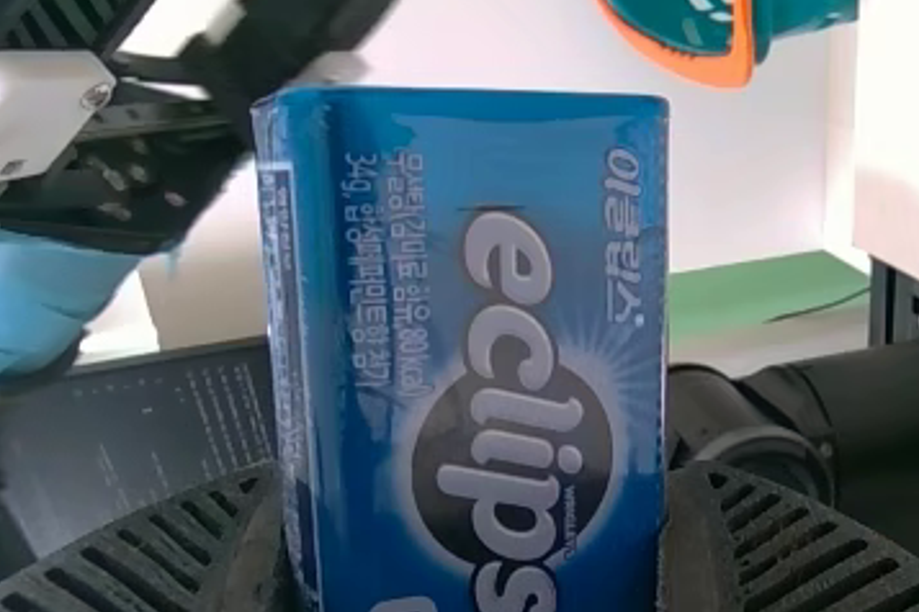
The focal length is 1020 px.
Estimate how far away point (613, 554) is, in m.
0.101
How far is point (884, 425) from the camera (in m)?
0.410
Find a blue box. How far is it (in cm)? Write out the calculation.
Position in the image: (462, 240)
Edges: (284, 477), (662, 477)
Size in pixels = 662 - 284 = 378 px
Actual size ~ 3.7 cm
Depth = focal length * actual size / size in pixels = 1020 * 3.7 / 378 = 10.0 cm
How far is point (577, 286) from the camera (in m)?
0.095
